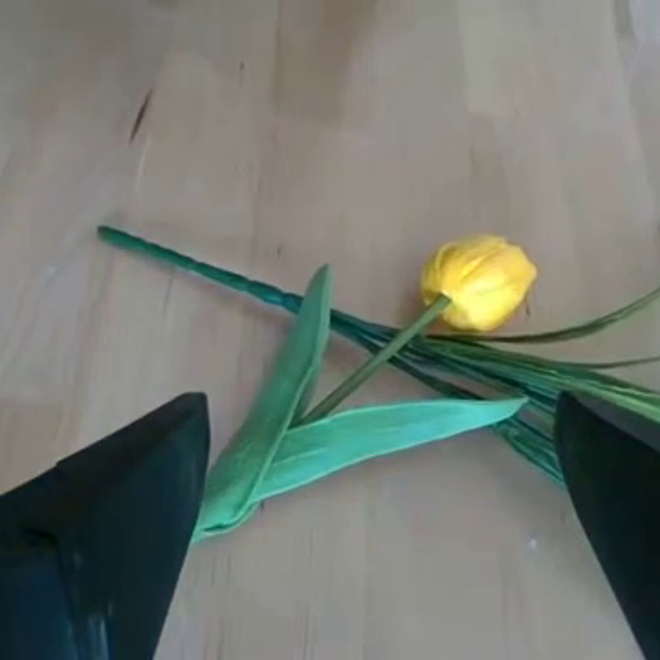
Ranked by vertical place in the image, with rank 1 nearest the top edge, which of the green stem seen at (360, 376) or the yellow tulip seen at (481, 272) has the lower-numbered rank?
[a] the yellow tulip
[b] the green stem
[a]
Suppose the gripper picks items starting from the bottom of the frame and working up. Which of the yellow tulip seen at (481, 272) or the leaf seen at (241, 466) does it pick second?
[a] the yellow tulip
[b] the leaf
[a]
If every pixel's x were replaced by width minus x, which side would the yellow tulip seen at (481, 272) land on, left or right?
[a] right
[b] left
[b]
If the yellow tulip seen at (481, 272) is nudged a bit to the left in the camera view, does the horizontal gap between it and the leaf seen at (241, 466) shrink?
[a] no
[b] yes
[b]
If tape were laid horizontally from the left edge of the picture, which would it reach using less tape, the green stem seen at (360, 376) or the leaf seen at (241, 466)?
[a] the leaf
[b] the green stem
[a]
